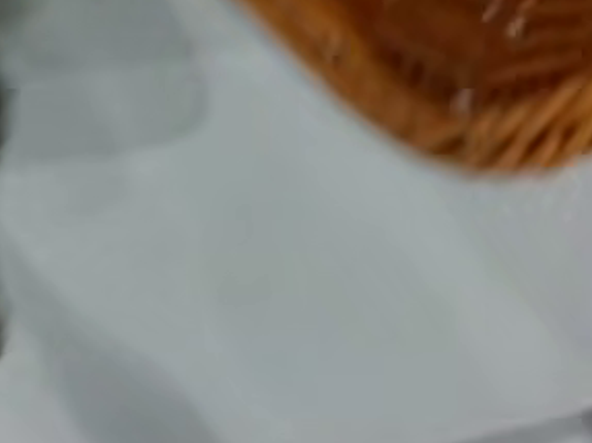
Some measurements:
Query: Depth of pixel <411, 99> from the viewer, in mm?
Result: approx. 240 mm
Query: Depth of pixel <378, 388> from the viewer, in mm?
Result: approx. 480 mm
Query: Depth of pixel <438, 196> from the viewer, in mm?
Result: approx. 391 mm
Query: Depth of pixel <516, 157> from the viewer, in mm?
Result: approx. 238 mm
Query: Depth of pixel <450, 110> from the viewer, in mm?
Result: approx. 240 mm
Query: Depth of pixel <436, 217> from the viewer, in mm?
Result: approx. 398 mm
